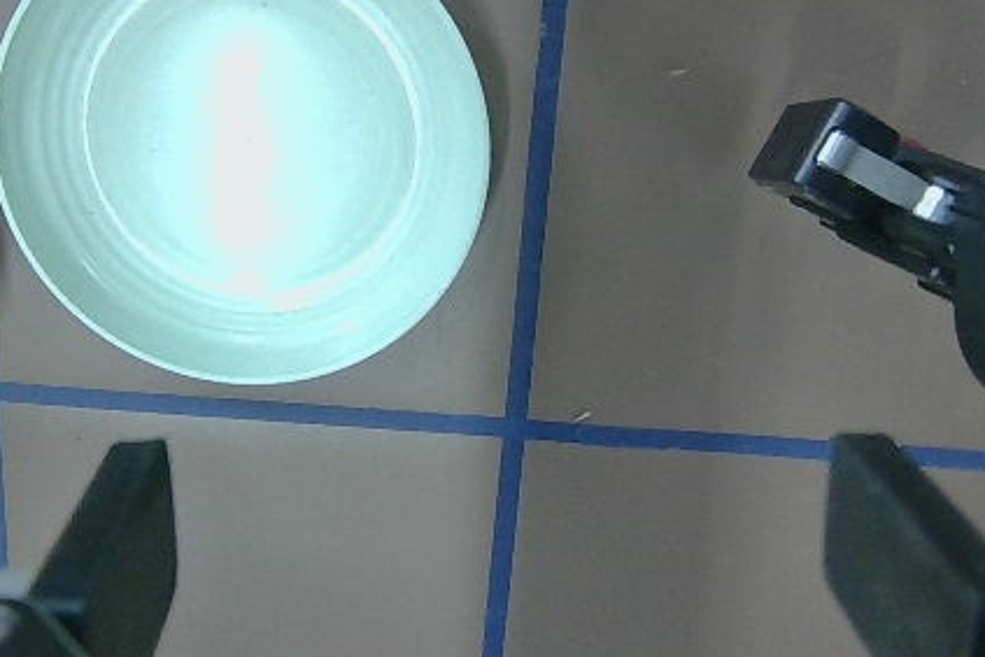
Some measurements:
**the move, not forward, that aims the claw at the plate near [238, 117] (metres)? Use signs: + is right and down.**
-0.090, -0.011

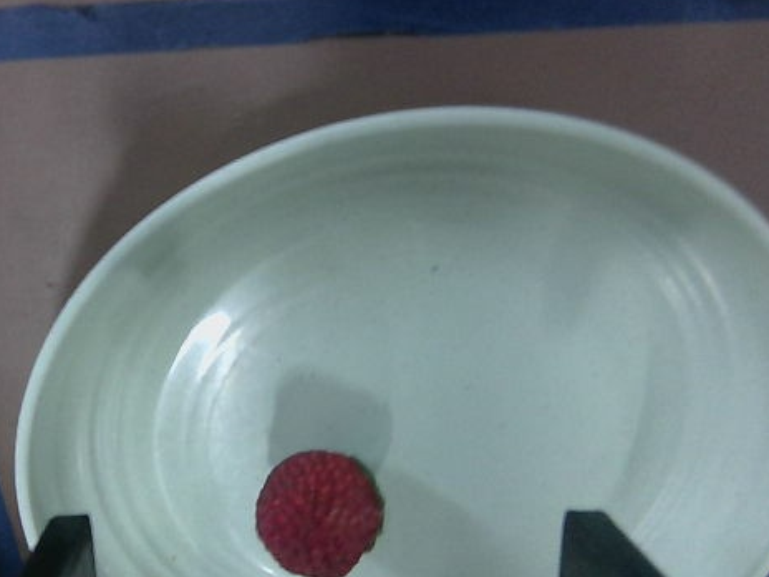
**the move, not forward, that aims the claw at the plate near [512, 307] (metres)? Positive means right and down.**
0.045, -0.040

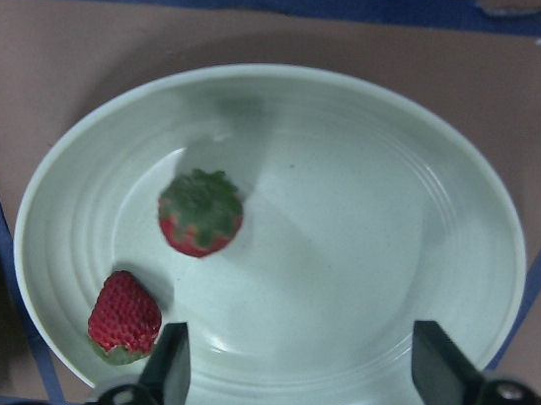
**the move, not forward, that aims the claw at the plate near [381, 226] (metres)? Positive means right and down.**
0.032, -0.033

